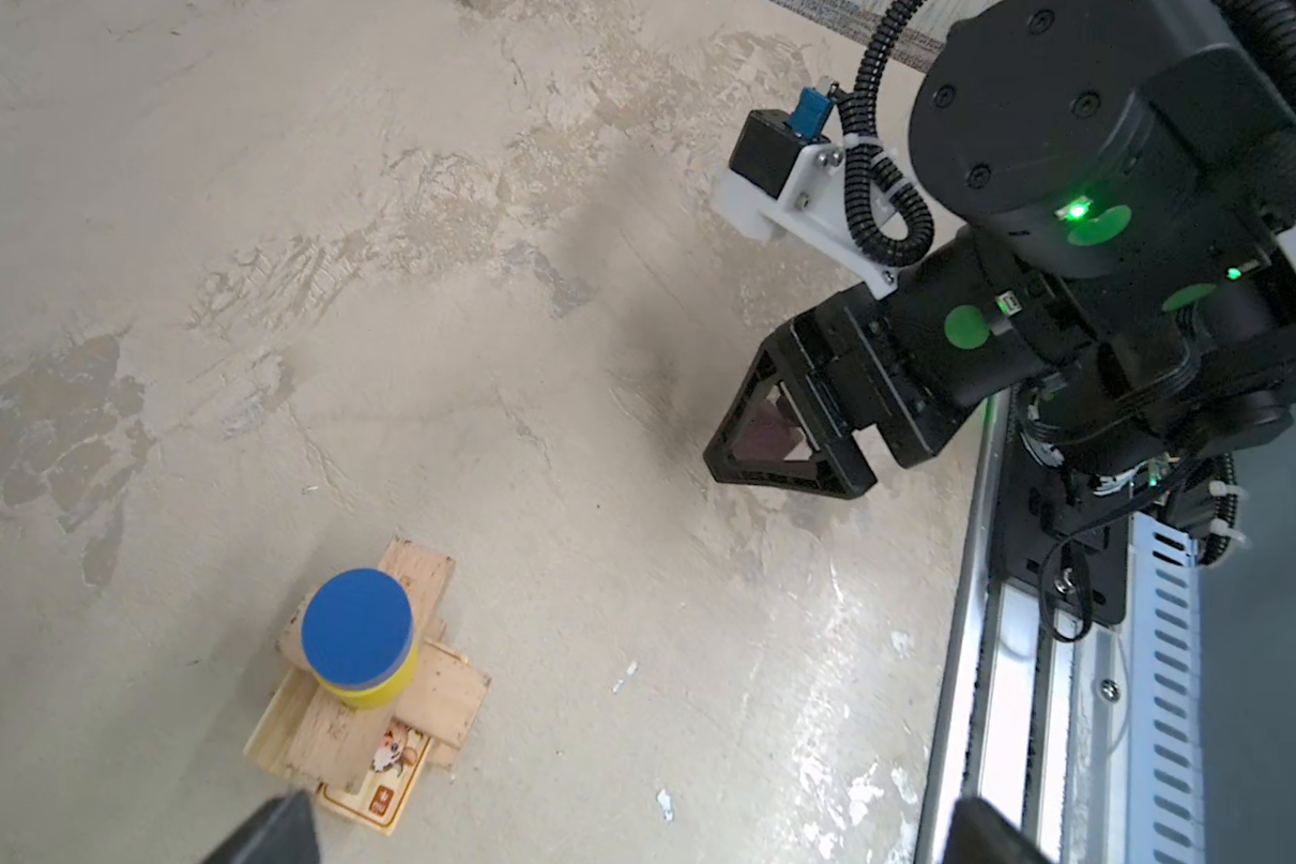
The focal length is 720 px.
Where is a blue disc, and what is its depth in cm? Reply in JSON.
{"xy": [361, 615], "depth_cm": 21.2}
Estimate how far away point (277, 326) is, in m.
0.374
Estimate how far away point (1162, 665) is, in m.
0.372
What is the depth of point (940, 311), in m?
0.263
